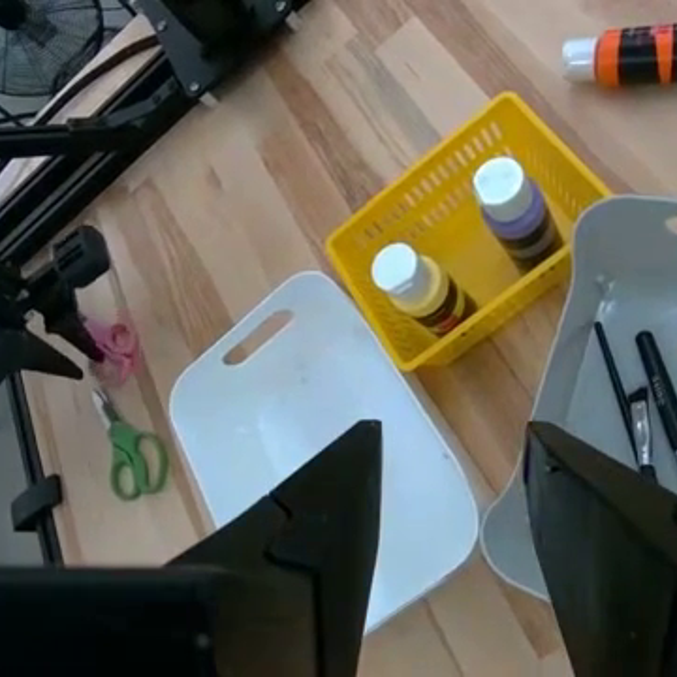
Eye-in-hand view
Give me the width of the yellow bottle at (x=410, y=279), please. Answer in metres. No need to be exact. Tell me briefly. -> Width-wise, the yellow bottle at (x=410, y=279) comes in at 0.03 meters.
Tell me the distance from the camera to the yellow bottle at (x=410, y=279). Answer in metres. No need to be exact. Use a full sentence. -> The camera depth at the yellow bottle at (x=410, y=279) is 0.32 meters.
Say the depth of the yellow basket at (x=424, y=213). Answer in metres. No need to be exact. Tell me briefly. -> The depth of the yellow basket at (x=424, y=213) is 0.42 meters.
